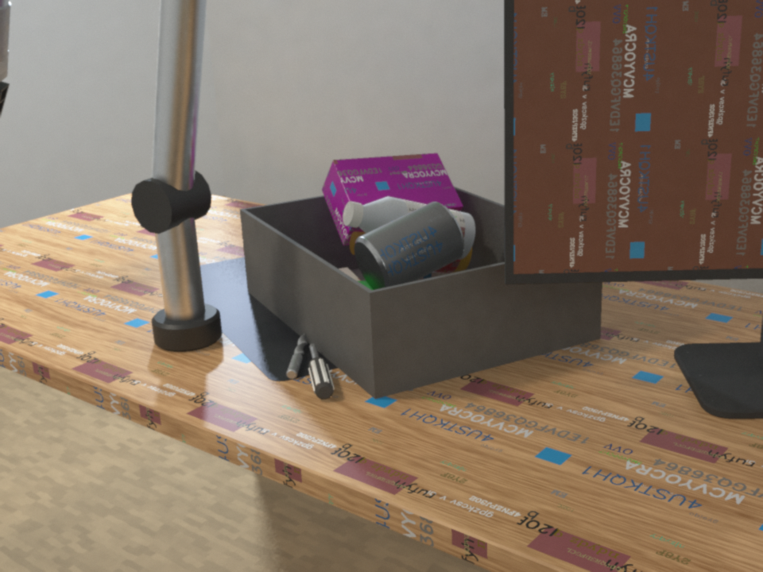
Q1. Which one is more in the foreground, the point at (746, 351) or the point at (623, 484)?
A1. point at (623, 484)

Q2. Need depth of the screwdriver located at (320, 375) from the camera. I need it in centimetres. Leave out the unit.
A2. 104.4

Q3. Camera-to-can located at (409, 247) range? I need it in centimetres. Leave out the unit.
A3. 109.1

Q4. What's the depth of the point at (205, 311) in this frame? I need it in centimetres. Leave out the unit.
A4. 120.4

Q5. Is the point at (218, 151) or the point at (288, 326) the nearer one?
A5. point at (288, 326)

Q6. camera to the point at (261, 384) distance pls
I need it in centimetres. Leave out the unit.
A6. 107.6

